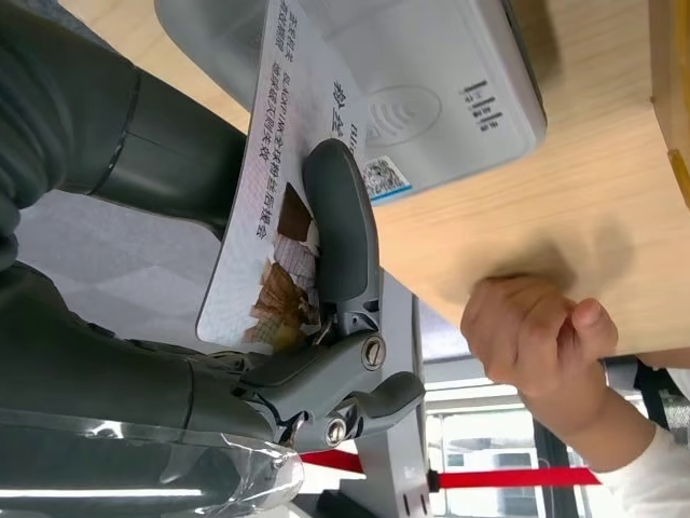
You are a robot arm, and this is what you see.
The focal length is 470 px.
Seen from the camera, of the card reader at x=403, y=76 and the spot at x=587, y=82 the further one is the spot at x=587, y=82.
The 3D distance between the card reader at x=403, y=76 and the spot at x=419, y=136 comes to 1.1 inches.
Of the spot at x=640, y=193 and the spot at x=419, y=136, the one in front from the camera's view is the spot at x=419, y=136.
Looking through the camera, the spot at x=547, y=275 is about 13.5 inches away.
Measured point to point, the spot at x=396, y=103 and the spot at x=490, y=89 are 1.2 inches apart.
Judging by eye, the spot at x=468, y=135 is 6.7 inches from the camera.
Measured from the camera, the spot at x=490, y=89 is 6.0 inches away.
